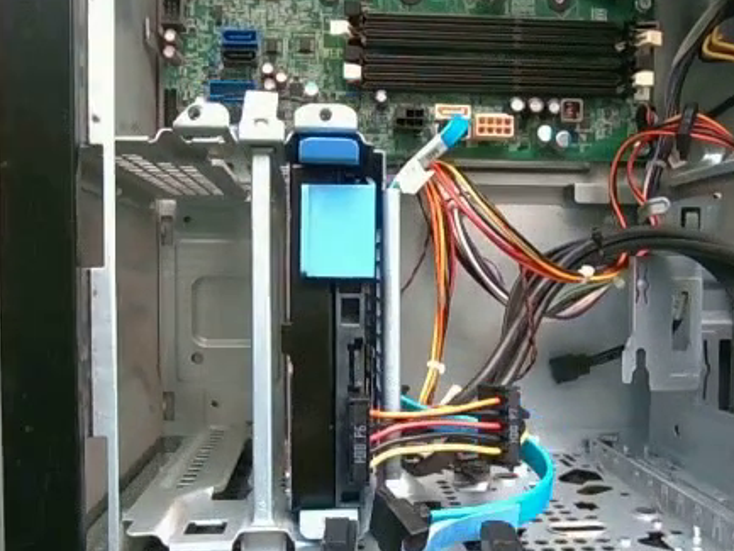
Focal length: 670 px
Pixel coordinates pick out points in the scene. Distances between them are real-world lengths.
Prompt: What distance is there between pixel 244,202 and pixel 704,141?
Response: About 9 inches.

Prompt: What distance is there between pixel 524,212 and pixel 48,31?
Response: About 10 inches.

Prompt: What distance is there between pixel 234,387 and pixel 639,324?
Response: About 8 inches.

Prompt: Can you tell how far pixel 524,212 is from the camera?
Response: About 14 inches.

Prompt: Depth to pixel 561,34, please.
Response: About 13 inches.

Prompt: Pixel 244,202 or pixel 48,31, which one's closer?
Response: Pixel 48,31.

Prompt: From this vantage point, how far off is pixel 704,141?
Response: About 12 inches.

